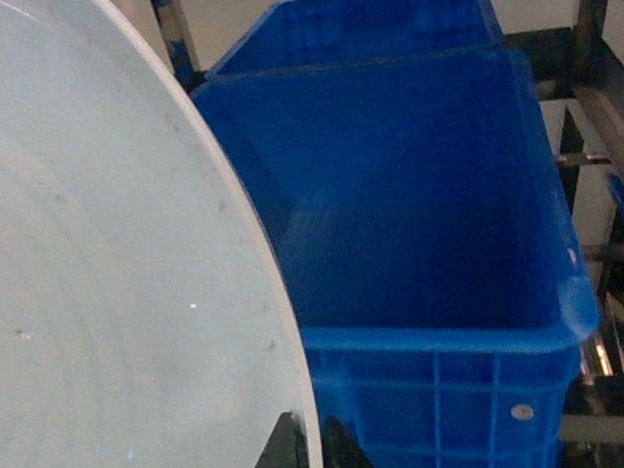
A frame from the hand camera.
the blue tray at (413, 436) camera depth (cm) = 33.4
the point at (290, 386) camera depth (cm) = 8.6
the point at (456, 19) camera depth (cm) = 107.1
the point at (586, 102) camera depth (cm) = 100.6
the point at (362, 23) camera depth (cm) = 109.3
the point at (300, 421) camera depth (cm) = 8.8
